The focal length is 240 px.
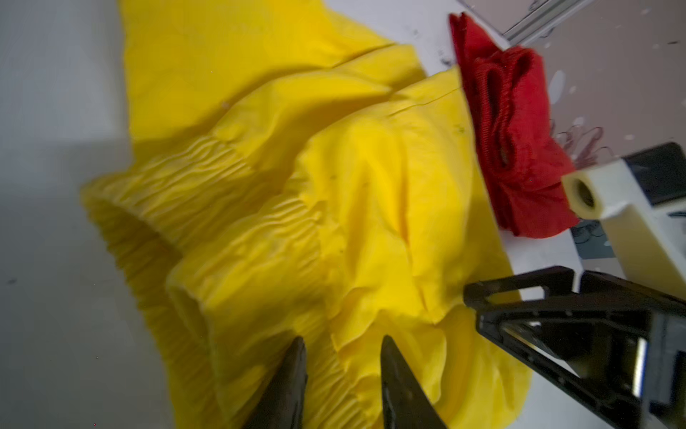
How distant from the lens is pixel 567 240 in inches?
18.53

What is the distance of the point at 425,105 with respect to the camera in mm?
193

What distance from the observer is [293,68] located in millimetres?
155

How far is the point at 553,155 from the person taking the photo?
1.206 ft

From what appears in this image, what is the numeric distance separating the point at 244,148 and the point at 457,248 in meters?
0.18

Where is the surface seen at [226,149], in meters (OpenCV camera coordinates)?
(-0.050, -0.024, 0.106)

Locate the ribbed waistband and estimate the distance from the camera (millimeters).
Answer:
(207, 178), 100 millimeters

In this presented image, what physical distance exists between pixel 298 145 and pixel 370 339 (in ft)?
0.34

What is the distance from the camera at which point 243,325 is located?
0.09 meters

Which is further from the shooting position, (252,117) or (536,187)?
(536,187)

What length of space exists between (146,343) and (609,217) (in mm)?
262

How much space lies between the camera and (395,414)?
0.237ft

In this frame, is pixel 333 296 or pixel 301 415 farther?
pixel 333 296

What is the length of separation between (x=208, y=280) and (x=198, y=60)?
0.10 metres

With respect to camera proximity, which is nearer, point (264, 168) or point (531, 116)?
point (264, 168)

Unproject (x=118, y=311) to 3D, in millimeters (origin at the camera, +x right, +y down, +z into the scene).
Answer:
(-89, 38, 96)

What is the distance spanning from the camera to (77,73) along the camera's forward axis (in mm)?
104

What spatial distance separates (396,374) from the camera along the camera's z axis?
0.07 metres
